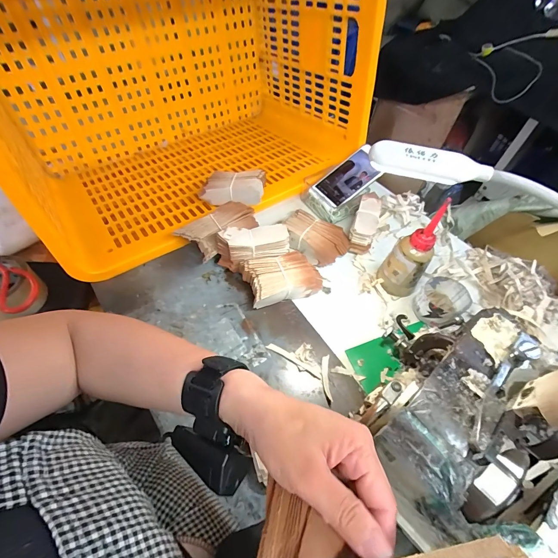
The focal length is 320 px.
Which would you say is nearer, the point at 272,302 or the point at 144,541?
the point at 144,541

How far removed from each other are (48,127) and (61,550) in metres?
0.755

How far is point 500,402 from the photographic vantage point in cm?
29.7

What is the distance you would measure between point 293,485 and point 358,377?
0.935 feet

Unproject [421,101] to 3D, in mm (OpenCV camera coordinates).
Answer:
(641, -795, 1416)

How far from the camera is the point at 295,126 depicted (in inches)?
32.59

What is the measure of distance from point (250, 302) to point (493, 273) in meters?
0.426

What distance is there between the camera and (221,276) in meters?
0.530

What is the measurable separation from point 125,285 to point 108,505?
0.392 meters

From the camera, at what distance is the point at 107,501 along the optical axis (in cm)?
17.3

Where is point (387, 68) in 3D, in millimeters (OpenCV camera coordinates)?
(520, -1005, 1507)

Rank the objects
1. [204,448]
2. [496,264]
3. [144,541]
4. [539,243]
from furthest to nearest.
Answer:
[539,243], [496,264], [204,448], [144,541]

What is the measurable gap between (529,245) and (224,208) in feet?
3.551

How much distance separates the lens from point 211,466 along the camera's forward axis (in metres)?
0.241

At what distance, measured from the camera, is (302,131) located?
32.40 inches

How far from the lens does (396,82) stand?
4.992 ft

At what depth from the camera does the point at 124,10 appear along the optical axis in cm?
59.3

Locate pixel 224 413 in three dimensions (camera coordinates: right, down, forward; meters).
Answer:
(-0.040, 0.100, 0.235)

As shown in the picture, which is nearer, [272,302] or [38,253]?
[272,302]

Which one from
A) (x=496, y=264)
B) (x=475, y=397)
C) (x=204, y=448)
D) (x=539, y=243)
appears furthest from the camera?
(x=539, y=243)

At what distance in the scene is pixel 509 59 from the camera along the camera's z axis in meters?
1.292

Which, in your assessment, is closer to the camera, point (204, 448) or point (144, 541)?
point (144, 541)

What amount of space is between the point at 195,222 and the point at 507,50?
5.117 feet
